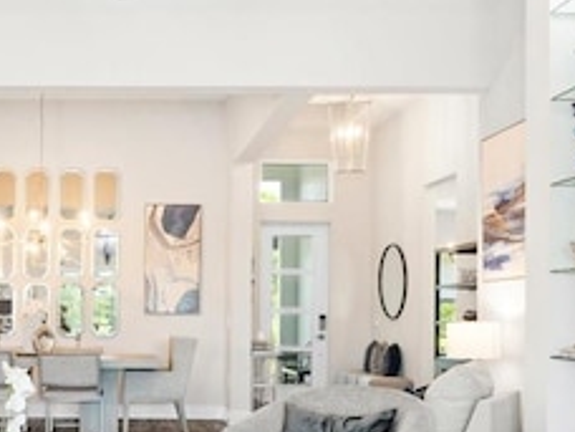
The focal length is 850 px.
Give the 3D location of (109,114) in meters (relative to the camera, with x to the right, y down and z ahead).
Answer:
(-1.86, -1.05, 8.95)

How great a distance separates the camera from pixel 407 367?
9.05m

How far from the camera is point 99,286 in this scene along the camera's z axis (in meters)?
8.71

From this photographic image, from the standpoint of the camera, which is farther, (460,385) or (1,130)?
(1,130)

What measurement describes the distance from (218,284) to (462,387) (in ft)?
14.6

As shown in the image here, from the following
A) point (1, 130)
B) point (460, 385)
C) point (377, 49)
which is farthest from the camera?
point (1, 130)

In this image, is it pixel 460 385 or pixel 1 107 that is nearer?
pixel 460 385

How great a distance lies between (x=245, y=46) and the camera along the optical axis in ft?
18.4

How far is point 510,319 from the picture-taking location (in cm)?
562

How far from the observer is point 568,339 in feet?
15.6

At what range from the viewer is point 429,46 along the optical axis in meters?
5.83

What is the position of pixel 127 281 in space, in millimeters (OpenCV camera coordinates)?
(-1665, 676, 8792)

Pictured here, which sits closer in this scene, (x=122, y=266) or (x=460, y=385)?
(x=460, y=385)

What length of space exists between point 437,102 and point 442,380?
4.20 meters

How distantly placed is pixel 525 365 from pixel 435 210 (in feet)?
12.7

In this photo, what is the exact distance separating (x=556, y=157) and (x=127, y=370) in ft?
13.7

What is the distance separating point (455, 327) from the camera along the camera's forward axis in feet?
19.3

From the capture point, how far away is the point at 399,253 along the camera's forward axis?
31.1 feet

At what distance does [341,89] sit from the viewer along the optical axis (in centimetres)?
572

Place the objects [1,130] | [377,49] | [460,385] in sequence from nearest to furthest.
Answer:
[460,385]
[377,49]
[1,130]

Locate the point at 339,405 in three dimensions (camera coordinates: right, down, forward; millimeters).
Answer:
(228, 858, 3906)

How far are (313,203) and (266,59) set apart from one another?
4.65 meters

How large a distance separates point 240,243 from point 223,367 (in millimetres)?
1312
